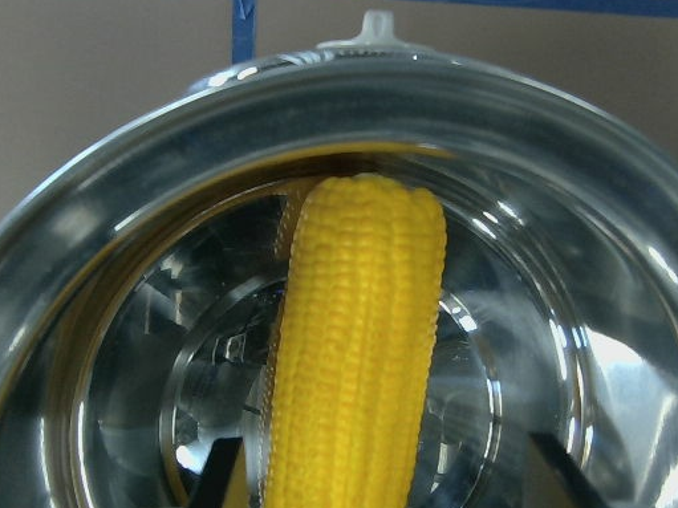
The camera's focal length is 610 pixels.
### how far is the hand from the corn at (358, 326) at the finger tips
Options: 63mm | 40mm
40mm

